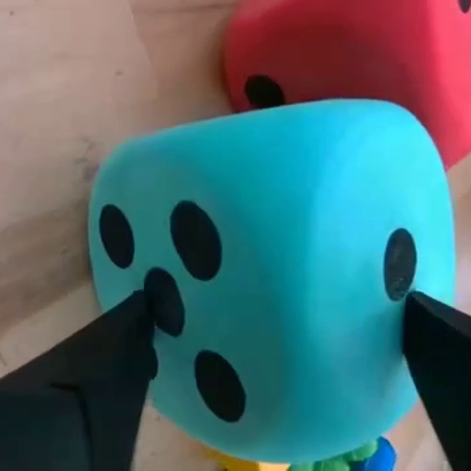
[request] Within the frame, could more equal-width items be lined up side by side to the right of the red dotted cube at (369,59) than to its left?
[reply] No.
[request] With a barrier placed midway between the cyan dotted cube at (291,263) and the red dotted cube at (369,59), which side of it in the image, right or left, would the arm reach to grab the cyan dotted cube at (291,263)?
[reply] Left.
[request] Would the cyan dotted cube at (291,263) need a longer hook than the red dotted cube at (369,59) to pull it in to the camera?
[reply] No.
